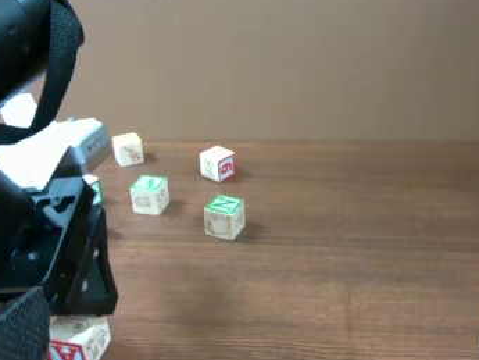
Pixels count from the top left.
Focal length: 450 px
For alignment with the cube at (225, 209), is a left correction of the hand required? Answer yes or no.
Answer: yes
By how much should the gripper move forward to bring its tips level with the cube at (225, 209)?
Answer: The cube at (225, 209): 292 millimeters.
